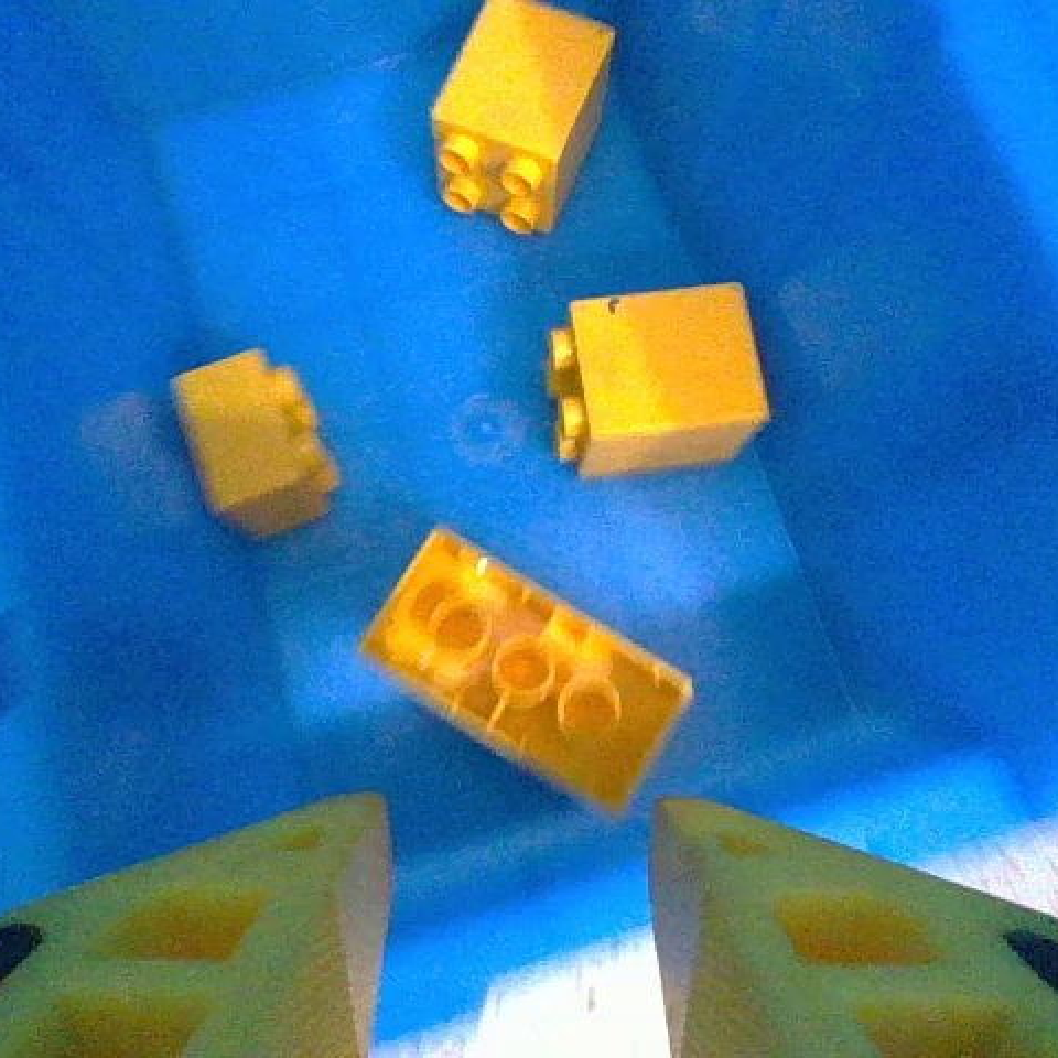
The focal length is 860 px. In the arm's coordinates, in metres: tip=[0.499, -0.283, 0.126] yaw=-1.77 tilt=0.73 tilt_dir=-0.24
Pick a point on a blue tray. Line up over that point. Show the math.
Blue tray: pixel (933, 605)
Spot straight below the gripper: (500, 796)
Error right in the image ~ 0.076 m
Error up in the image ~ 0.035 m
Image right, in the arm's axes = (cos(yaw), sin(yaw)) = (cos(-1.77), sin(-1.77)) = (-0.198, -0.980)
Image up, in the arm's axes = (-sin(yaw), cos(yaw)) = (0.980, -0.198)
Move = error right * image right + error up * image up = 0.076 * (-0.198, -0.980) + 0.035 * (0.980, -0.198) = (0.019, -0.081) m
Target = tip + move = (0.499, -0.283) + (0.019, -0.081) = (0.518, -0.364) m
Length of the move = sqrt(0.019**2 + (-0.081)**2) = 0.083 m
Lined up already (within 0.02 m)? 0.083 >= 0.02, so no
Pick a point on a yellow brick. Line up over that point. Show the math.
Yellow brick: pixel (532, 677)
Spot straight below the gripper: (500, 796)
Error right in the image ~ 0.006 m
Error up in the image ~ 0.025 m
Image right, in the arm's axes = (cos(yaw), sin(yaw)) = (cos(-1.77), sin(-1.77)) = (-0.198, -0.980)
Image up, in the arm's axes = (-sin(yaw), cos(yaw)) = (0.980, -0.198)
Move = error right * image right + error up * image up = 0.006 * (-0.198, -0.980) + 0.025 * (0.980, -0.198) = (0.023, -0.011) m
Target = tip + move = (0.499, -0.283) + (0.023, -0.011) = (0.522, -0.294) m
Length of the move = sqrt(0.023**2 + (-0.011)**2) = 0.025 m
Lined up already (within 0.02 m)? 0.025 >= 0.02, so no
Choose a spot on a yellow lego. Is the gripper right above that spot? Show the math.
Yellow lego: pixel (653, 373)
Spot straight below the gripper: (500, 796)
Error right in the image ~ 0.030 m
Error up in the image ~ 0.087 m
Image right, in the arm's axes = (cos(yaw), sin(yaw)) = (cos(-1.77), sin(-1.77)) = (-0.198, -0.980)
Image up, in the arm's axes = (-sin(yaw), cos(yaw)) = (0.980, -0.198)
Move = error right * image right + error up * image up = 0.030 * (-0.198, -0.980) + 0.087 * (0.980, -0.198) = (0.079, -0.047) m
Target = tip + move = (0.499, -0.283) + (0.079, -0.047) = (0.578, -0.330) m
Length of the move = sqrt(0.079**2 + (-0.047)**2) = 0.092 m
Lined up (within 0.02 m)? 0.092 >= 0.02, so no
